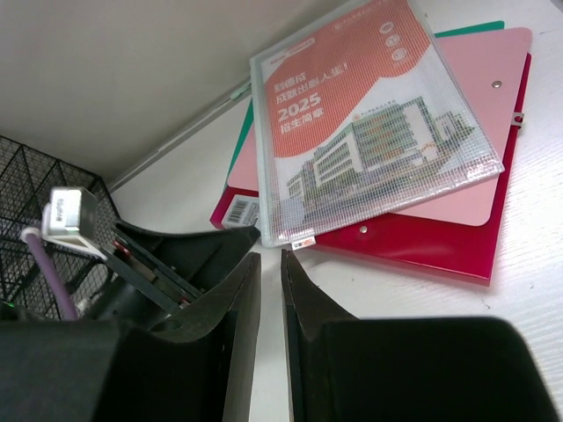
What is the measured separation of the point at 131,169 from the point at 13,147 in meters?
0.188

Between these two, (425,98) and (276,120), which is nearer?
(425,98)

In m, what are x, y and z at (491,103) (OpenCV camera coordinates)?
(0.194, -0.103, 0.320)

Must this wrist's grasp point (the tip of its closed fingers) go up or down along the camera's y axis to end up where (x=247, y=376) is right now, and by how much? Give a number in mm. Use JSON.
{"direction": "down", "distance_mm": 29}

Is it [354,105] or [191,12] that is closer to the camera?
[354,105]

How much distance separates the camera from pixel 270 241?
0.372 metres

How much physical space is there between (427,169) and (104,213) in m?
0.575

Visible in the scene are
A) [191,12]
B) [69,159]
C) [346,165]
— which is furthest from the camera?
[69,159]

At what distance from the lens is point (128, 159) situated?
0.678 meters

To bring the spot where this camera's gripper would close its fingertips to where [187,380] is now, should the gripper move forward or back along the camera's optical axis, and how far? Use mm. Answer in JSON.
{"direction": "back", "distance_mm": 97}

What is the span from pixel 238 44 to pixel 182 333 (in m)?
0.522

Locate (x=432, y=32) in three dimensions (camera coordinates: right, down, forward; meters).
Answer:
(0.166, -0.202, 0.383)

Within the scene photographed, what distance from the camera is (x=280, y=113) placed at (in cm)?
45.5

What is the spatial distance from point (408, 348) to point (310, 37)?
52.2cm

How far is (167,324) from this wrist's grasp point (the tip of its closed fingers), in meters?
0.078

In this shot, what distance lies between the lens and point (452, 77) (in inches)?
13.64

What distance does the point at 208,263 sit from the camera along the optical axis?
0.298 m

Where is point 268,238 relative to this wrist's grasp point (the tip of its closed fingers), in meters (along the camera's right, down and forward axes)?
(-0.010, 0.008, 0.227)

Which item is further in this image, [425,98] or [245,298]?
[425,98]

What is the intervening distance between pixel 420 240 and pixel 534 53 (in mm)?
218

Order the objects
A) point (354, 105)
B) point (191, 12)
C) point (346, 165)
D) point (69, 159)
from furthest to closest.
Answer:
point (69, 159) → point (191, 12) → point (354, 105) → point (346, 165)

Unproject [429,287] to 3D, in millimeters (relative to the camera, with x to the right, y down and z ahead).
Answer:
(136, 69, 321)

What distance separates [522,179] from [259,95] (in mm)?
336

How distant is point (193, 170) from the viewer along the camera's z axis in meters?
0.553

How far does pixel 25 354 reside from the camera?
0.032m

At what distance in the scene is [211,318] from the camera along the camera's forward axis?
0.078 metres

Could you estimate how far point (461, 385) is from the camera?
3.0 centimetres
